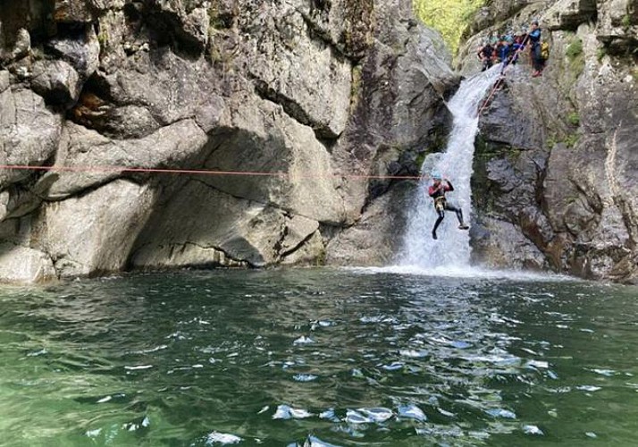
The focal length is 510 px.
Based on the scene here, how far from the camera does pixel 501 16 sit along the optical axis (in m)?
29.3

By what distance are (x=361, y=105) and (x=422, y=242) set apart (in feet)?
20.3

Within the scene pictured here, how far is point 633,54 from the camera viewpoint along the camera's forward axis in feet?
58.5

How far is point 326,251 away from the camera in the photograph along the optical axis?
19672mm

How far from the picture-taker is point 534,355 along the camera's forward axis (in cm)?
691

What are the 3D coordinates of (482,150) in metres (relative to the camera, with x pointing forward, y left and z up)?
(20.17, -6.45, 2.86)

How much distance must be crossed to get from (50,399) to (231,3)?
1427cm

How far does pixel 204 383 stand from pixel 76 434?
151cm

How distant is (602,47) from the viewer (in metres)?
18.7

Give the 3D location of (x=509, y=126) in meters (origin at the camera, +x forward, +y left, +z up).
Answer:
(20.03, -7.45, 3.79)

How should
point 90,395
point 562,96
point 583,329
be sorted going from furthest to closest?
point 562,96, point 583,329, point 90,395

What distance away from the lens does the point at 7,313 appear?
8.92m

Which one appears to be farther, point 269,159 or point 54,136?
point 269,159

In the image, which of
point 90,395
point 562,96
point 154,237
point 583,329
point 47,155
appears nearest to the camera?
point 90,395

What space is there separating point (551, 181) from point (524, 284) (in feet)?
20.6

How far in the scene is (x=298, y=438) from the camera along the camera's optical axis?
438 cm

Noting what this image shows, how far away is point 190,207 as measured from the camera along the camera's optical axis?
54.0ft

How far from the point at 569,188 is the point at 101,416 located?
1738 centimetres

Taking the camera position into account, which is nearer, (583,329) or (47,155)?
(583,329)

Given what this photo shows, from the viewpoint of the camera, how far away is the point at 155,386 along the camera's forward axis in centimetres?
553

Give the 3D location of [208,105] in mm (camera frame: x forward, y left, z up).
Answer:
(15172, 3265, 3503)

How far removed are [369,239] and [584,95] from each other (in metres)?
9.47

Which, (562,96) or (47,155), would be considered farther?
(562,96)
